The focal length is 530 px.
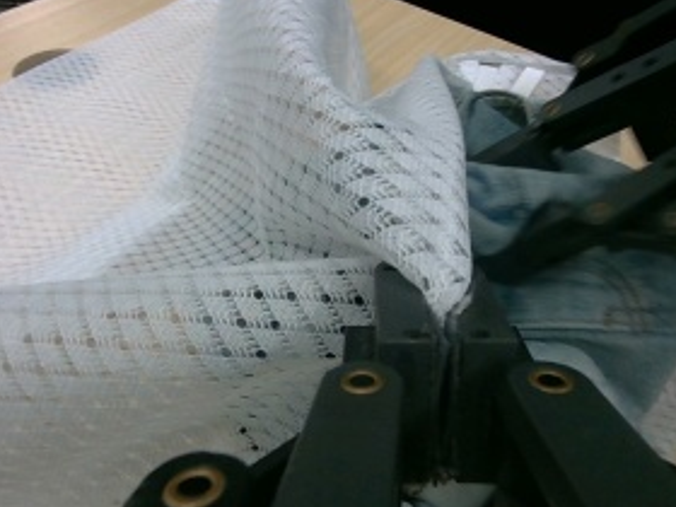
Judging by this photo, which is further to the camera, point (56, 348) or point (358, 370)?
point (56, 348)

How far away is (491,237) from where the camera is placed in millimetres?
175

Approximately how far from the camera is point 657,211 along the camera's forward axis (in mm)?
153

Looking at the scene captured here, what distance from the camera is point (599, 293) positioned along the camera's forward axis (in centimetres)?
17.2

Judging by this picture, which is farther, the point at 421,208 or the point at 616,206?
the point at 616,206

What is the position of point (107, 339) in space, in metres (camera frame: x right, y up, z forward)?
(-0.050, -0.019, 0.119)

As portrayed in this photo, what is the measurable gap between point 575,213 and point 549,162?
0.04 m

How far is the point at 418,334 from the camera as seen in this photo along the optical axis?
78 mm

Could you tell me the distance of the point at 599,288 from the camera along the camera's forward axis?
17.2cm

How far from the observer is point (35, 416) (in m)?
0.14

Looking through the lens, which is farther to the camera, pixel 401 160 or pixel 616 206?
pixel 616 206

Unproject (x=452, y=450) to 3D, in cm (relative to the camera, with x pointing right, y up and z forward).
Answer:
(1.7, -3.0, 7.7)

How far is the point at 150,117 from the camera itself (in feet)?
1.09

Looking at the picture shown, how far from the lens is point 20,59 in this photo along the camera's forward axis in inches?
14.61

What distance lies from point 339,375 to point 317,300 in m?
0.04

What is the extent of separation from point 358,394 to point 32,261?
0.23 meters

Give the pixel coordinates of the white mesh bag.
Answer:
(114, 247)

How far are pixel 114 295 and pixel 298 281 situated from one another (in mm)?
42
